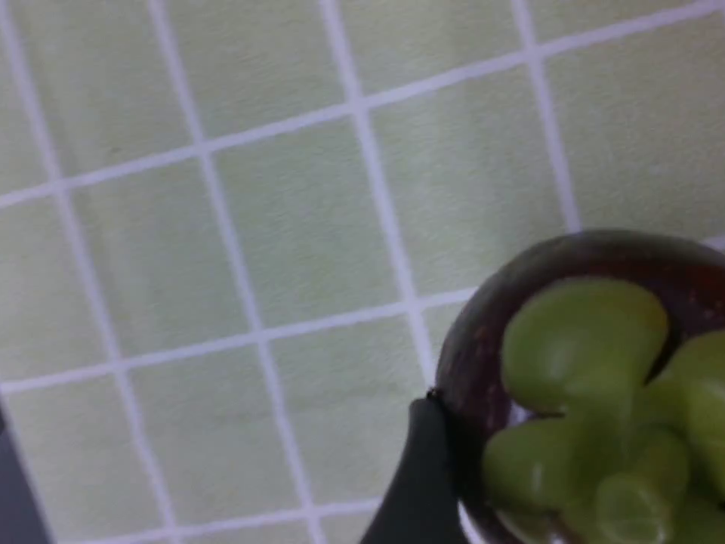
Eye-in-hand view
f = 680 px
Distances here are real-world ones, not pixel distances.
how far apart point (171, 504) and point (475, 279)
0.098 metres.
Point (563, 27) is how far from the camera?
0.147 metres.
Please estimate how far point (423, 93) lies from point (158, 254).
0.075 metres.
